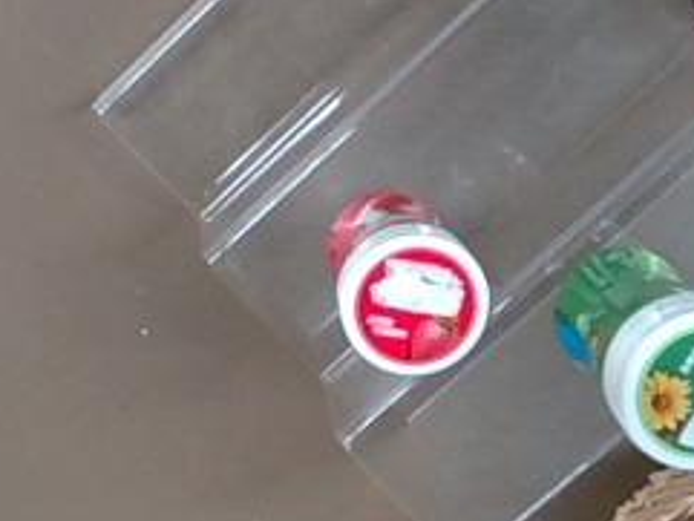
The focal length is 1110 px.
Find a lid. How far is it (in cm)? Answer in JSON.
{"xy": [410, 283], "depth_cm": 40.4}
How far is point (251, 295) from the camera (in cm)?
49.5
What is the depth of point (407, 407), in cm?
43.4
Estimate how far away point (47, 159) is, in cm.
57.0
